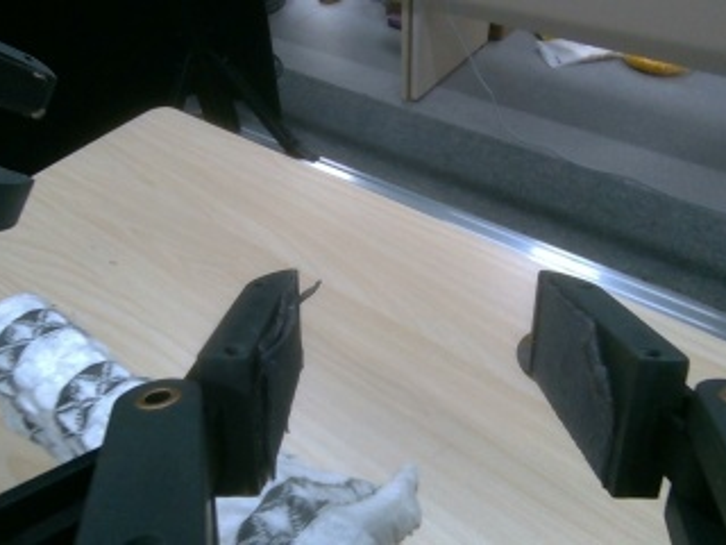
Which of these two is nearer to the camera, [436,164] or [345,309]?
[345,309]

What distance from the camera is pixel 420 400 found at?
13.57 inches

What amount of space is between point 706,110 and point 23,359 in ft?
6.646

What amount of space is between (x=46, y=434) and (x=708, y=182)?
5.530 ft

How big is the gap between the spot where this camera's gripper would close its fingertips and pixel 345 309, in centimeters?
29.0

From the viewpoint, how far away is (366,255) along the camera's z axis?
0.438 metres

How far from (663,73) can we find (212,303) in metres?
1.987

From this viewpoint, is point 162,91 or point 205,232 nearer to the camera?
point 205,232

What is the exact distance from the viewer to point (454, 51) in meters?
1.781

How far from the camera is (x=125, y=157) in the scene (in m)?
0.552

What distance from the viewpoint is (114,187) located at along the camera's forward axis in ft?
1.702

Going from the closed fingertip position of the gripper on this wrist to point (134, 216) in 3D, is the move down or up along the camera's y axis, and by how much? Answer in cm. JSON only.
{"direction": "up", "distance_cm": 6.1}

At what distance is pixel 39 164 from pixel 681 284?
1588 mm

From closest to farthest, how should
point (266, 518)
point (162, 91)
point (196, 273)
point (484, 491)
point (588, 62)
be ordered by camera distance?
point (266, 518) → point (484, 491) → point (196, 273) → point (162, 91) → point (588, 62)

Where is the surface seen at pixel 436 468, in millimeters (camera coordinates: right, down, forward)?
(47, 125, 313)

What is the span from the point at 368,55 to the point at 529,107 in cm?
69.0

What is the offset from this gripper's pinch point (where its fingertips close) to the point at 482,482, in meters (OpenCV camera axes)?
(0.064, 0.125, 0.194)

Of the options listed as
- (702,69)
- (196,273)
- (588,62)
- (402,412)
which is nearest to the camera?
(402,412)

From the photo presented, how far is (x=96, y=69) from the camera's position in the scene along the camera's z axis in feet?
4.006

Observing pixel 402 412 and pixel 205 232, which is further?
pixel 205 232

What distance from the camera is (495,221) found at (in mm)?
1341

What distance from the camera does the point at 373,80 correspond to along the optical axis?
1.843 metres

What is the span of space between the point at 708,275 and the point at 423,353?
1.141 m

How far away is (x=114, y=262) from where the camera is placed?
17.60 inches

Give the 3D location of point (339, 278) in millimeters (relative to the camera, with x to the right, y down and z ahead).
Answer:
(-20, 5, 422)

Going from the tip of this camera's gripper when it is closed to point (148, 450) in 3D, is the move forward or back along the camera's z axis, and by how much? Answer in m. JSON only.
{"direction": "back", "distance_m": 0.054}

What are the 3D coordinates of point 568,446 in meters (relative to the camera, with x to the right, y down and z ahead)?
(0.134, 0.113, 0.318)
